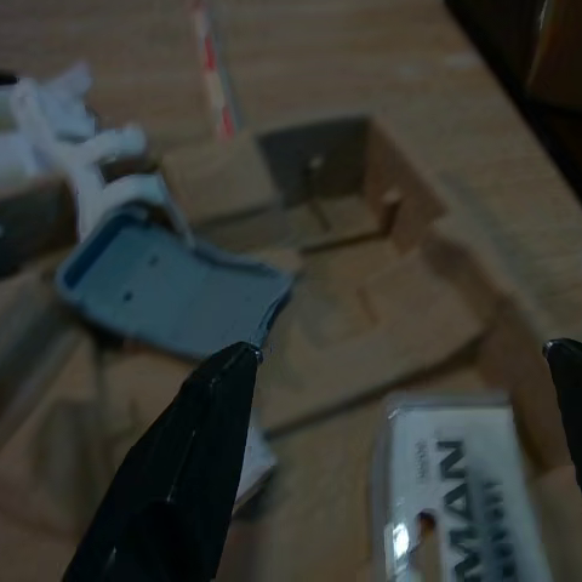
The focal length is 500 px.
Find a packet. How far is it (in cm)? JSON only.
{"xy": [463, 497], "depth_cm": 15.3}
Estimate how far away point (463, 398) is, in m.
0.176
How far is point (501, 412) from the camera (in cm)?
17.3
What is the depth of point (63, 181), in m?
0.191
